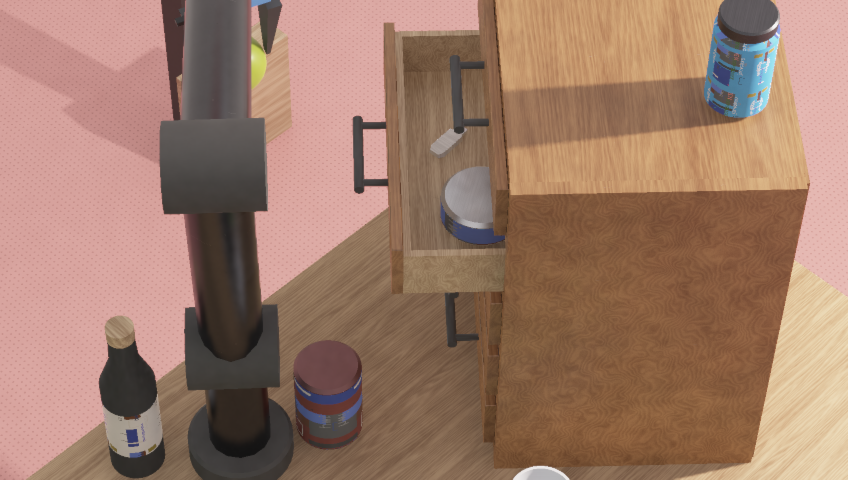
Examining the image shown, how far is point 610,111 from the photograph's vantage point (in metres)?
2.275

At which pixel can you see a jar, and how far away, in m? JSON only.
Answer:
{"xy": [742, 57], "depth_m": 2.200}

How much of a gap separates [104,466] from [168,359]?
1285 millimetres

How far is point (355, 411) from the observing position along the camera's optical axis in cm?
253.3

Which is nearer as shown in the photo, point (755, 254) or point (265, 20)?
point (755, 254)

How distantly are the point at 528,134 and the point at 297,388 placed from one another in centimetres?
43.5

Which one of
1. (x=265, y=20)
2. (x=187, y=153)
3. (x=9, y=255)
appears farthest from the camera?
(x=9, y=255)

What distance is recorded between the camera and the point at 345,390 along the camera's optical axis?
248.8 cm

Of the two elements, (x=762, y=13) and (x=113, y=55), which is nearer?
(x=762, y=13)

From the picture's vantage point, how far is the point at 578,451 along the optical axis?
8.311 feet

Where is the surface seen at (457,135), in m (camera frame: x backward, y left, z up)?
(-2.477, -0.036, 0.111)

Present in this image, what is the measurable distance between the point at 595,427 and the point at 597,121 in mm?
395

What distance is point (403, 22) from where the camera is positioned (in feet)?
14.253

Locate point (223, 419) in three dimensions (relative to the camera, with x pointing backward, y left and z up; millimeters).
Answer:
(-2466, 213, -191)

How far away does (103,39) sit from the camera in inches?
169.58

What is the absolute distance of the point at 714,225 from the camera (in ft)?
7.376

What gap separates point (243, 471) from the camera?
250.5 centimetres

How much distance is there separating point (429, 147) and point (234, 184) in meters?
0.409
